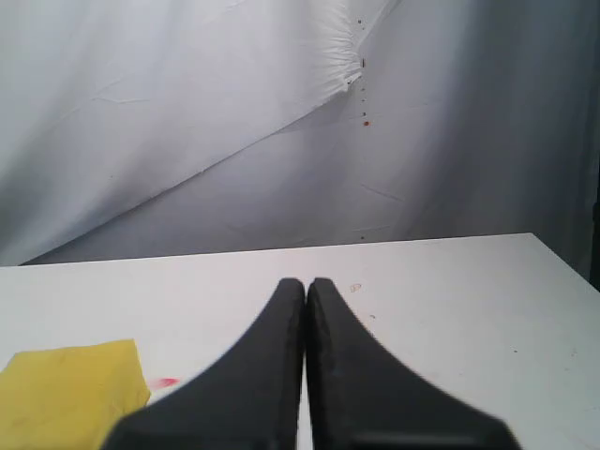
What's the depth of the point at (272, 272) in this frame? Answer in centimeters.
about 65.0 cm
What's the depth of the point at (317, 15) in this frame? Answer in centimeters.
about 82.1 cm
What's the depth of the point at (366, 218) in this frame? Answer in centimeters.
about 95.8 cm
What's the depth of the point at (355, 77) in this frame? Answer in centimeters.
about 85.3 cm
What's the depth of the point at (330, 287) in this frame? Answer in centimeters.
about 10.8 cm
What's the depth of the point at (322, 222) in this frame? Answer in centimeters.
about 96.2 cm
